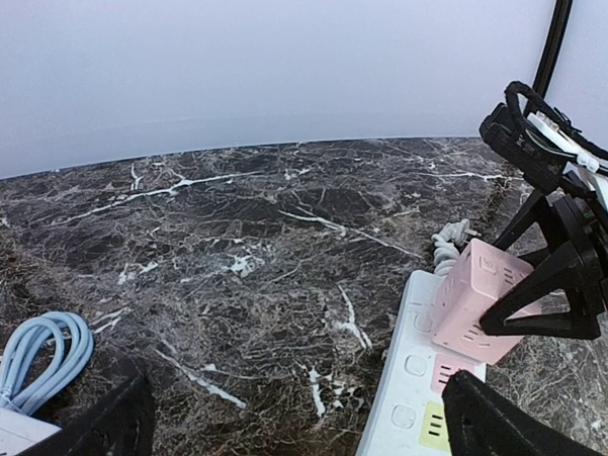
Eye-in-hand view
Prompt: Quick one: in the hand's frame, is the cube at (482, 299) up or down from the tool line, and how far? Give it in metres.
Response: Down: 0.04 metres.

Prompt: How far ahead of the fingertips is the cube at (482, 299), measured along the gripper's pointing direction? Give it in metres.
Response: 0.09 metres.

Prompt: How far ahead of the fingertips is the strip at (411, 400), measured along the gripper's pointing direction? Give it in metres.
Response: 0.07 metres.

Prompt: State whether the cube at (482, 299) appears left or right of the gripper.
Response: Right.

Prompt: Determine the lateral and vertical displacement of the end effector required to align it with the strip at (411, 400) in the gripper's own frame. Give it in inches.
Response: Right: 3 inches, then down: 4 inches.

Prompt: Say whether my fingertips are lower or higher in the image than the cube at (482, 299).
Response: Lower.

